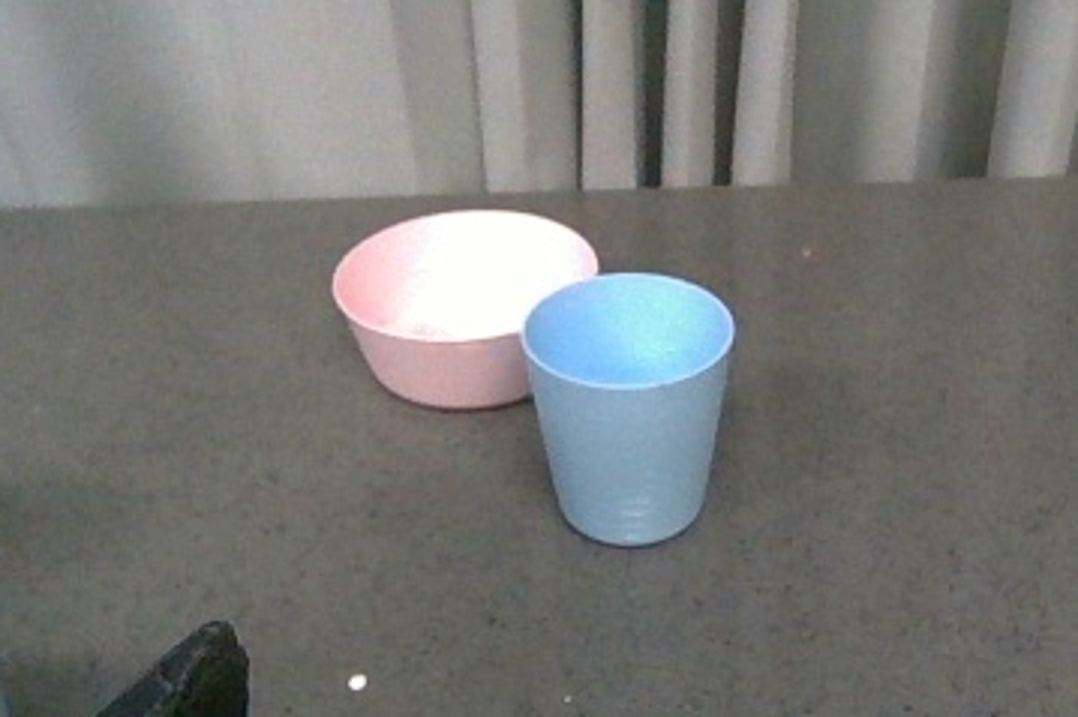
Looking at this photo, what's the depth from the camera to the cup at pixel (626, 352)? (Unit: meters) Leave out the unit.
0.468
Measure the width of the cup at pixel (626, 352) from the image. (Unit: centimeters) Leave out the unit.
6.3
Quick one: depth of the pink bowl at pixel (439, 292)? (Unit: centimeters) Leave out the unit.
58.3
